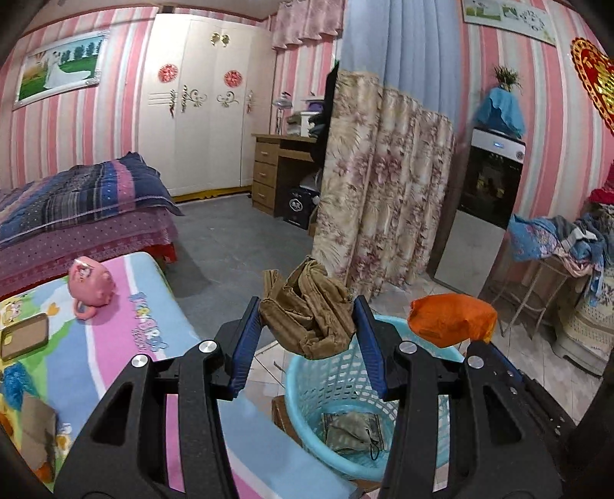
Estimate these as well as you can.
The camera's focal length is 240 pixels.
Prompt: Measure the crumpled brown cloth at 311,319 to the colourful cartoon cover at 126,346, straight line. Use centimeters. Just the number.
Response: 30.1

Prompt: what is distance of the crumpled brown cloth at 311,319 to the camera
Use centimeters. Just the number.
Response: 10.3

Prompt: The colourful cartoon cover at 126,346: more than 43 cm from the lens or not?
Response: No.

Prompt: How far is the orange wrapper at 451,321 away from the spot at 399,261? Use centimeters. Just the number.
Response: 107.8

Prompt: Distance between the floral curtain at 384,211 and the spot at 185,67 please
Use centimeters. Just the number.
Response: 240.6

